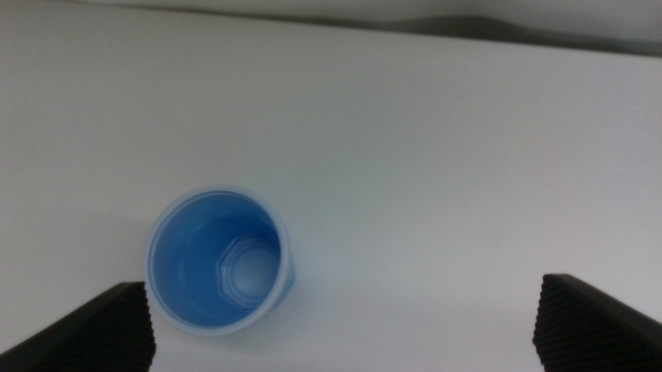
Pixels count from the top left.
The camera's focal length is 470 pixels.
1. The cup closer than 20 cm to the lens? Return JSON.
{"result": false}
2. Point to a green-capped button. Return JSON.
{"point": null}
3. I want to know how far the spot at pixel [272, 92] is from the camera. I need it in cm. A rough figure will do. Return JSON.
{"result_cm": 34}
